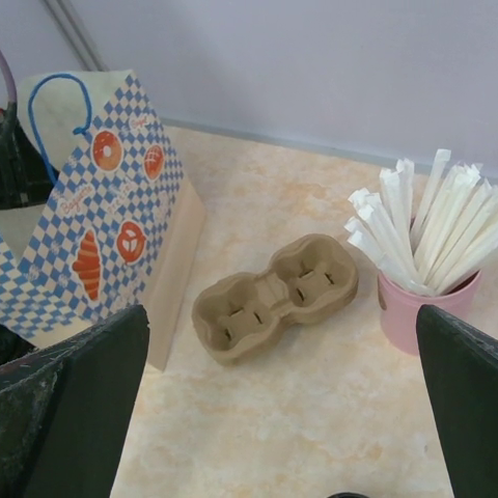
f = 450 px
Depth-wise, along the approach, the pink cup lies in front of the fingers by seven inches.
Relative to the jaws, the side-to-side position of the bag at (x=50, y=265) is nine inches left.
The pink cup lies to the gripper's right.
